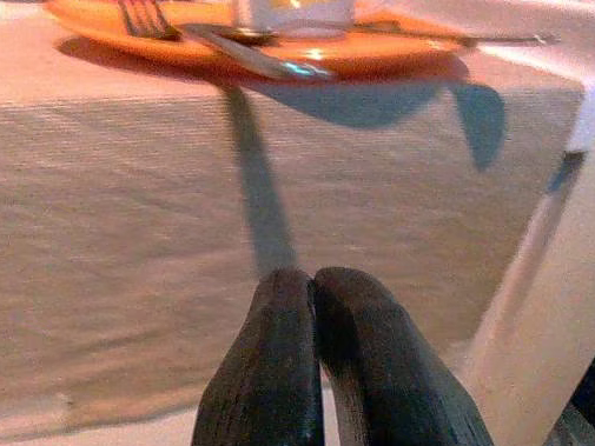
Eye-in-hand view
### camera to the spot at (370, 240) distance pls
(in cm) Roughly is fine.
The camera is 25 cm from the spot at (370, 240).

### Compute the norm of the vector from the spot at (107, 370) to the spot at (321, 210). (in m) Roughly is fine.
Looks like 0.14 m.

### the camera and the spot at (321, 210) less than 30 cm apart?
Yes.

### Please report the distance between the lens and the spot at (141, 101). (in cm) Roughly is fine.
Somewhere near 18 cm.

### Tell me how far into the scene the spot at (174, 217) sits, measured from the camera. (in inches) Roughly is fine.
Roughly 8 in.

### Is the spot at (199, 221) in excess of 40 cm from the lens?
No.

